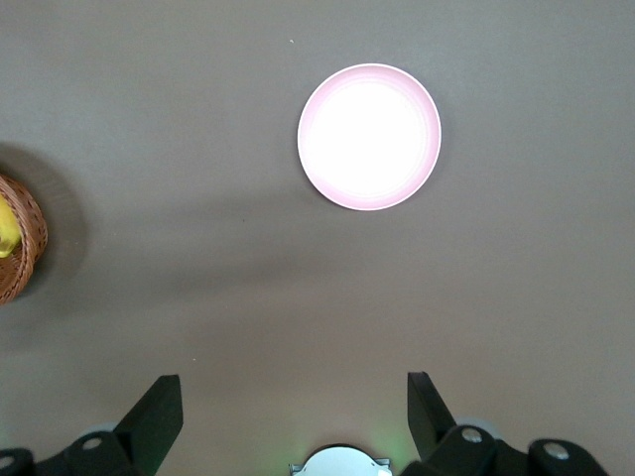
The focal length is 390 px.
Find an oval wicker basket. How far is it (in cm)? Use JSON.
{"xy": [16, 267], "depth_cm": 57.9}
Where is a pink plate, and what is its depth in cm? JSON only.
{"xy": [369, 131], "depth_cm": 53.6}
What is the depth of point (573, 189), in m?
0.55
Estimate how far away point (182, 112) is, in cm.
54.8
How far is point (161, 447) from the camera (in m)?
0.13
